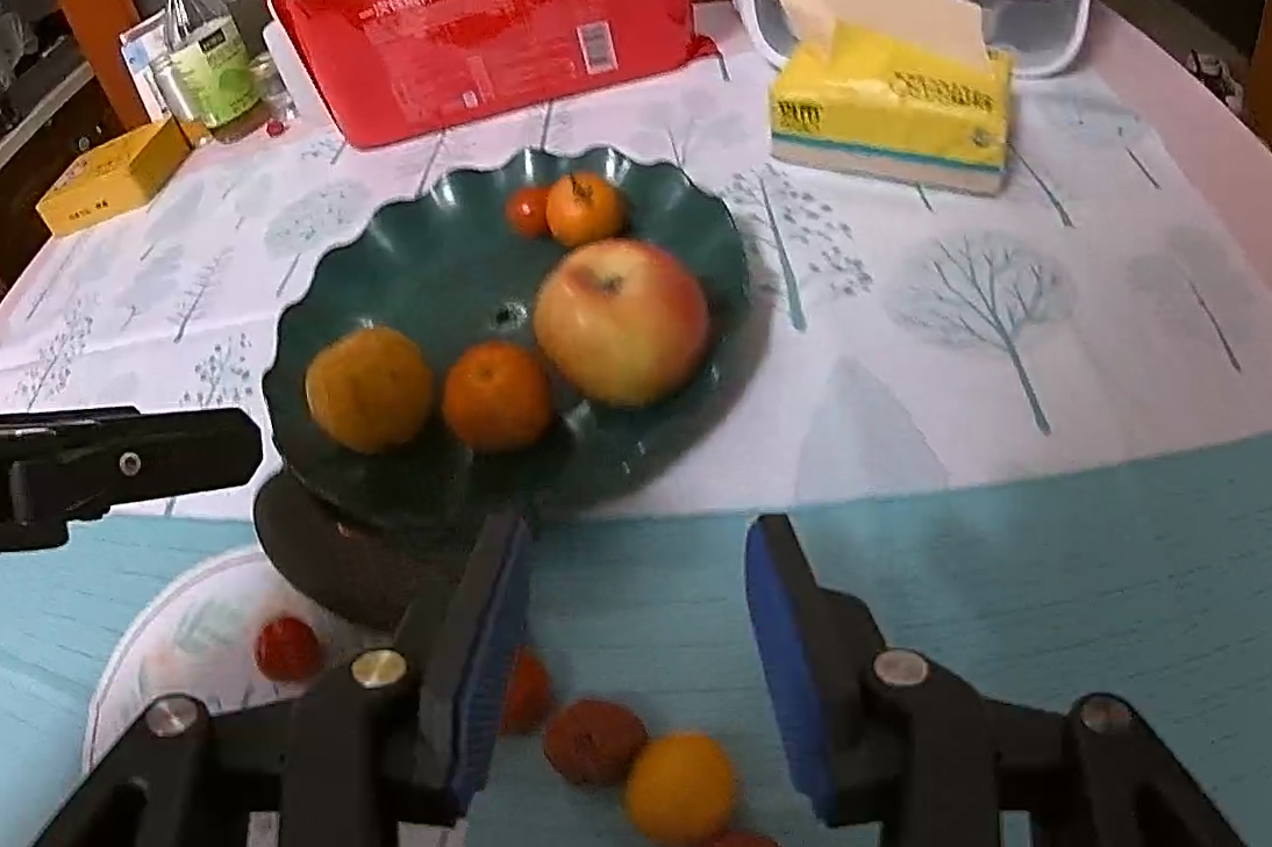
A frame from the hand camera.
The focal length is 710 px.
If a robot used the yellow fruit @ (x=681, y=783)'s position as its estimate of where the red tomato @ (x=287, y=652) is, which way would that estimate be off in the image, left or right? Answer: right
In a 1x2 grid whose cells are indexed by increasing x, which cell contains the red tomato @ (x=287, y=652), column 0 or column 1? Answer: column 0
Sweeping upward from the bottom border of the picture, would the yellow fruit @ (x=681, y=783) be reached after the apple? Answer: no
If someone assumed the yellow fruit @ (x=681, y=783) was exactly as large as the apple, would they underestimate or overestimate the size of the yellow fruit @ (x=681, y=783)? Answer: overestimate
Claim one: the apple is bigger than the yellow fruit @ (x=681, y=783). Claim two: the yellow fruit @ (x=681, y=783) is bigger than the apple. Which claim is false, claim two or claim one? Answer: claim two
